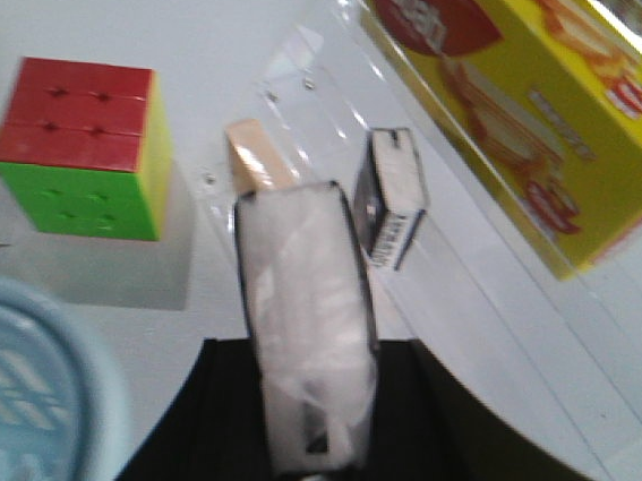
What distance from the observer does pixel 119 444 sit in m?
0.188

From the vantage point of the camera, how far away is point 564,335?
0.439 meters

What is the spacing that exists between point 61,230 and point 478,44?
1.031ft

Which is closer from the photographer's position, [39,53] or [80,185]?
[80,185]

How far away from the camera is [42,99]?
1.181 ft

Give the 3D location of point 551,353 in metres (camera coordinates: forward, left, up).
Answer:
(0.430, -0.173, -0.085)

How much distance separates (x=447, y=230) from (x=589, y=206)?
224 mm

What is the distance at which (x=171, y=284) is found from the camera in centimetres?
41.1

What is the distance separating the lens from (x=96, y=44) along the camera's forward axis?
1.676ft

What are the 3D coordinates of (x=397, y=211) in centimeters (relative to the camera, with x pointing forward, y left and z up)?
(29.3, -4.0, 1.5)

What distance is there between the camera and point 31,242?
1.342ft

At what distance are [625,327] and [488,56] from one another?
29.2 centimetres

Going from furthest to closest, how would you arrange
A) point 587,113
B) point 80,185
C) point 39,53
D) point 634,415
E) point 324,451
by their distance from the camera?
point 39,53
point 634,415
point 80,185
point 587,113
point 324,451

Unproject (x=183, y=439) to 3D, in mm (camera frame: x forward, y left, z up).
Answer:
(87, 21, -31)

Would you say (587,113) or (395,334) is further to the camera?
(395,334)

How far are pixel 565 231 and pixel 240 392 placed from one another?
21.1 cm

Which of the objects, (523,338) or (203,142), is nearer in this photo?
(523,338)

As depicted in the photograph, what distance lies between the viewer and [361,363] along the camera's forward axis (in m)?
0.092

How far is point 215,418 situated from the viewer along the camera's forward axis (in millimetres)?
92

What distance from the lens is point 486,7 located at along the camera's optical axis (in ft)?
0.828

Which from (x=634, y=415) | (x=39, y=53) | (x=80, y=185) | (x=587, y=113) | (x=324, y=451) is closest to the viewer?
(x=324, y=451)

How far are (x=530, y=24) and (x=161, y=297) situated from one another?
0.969 ft

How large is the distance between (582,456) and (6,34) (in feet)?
1.916
